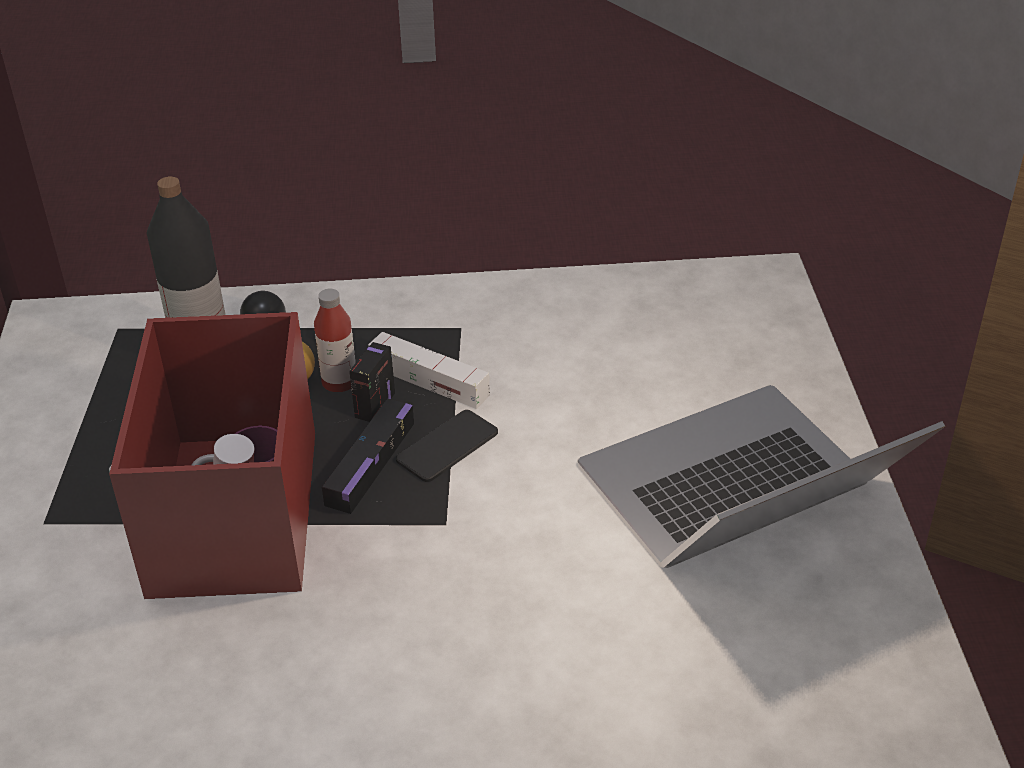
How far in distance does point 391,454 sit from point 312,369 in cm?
20.5

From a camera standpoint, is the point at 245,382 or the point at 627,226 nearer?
the point at 245,382

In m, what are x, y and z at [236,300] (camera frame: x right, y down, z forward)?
(-0.446, -0.135, 2.272)

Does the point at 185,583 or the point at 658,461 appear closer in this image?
the point at 185,583

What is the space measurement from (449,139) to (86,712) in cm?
269.5

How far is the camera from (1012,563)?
2737 mm

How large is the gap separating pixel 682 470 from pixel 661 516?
9.5 cm

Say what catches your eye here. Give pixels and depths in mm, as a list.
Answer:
- laptop (728, 473): 1928 mm
- bottle (183, 256): 1993 mm

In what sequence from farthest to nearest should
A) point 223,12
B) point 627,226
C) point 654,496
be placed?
point 223,12, point 627,226, point 654,496

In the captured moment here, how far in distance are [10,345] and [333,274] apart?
1451 millimetres

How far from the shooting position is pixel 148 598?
1786 millimetres

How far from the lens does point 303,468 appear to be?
6.124ft

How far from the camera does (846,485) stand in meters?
1.853

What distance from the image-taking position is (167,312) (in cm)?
207.1

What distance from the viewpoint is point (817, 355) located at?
213.9 cm

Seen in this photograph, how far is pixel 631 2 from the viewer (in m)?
4.689

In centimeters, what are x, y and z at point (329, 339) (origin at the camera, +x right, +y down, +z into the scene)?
(-26.3, -6.4, 202.7)

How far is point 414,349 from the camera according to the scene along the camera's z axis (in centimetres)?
209.4
